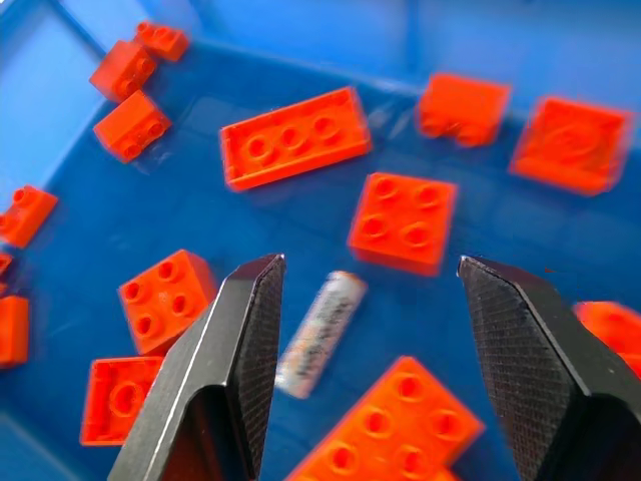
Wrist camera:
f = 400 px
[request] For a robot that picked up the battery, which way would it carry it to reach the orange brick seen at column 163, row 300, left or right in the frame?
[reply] Left
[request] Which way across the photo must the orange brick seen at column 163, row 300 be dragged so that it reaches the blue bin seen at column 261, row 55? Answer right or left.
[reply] Right
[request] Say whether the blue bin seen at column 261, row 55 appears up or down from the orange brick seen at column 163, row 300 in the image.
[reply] Up
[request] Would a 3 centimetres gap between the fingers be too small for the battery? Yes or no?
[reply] No
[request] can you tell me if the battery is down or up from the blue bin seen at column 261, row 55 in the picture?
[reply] Down
